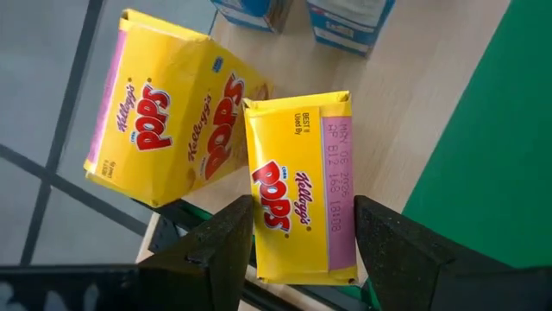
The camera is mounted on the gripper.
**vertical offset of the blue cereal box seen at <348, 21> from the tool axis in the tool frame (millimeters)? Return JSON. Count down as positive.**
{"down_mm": -73}

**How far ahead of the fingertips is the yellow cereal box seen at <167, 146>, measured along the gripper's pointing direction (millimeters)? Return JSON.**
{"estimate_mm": 9}

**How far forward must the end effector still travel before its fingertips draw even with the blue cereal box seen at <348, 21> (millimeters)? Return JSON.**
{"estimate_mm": 61}

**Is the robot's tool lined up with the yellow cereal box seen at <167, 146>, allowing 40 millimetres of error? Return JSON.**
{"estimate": false}

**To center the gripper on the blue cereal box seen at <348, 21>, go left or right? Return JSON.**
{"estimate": "right"}

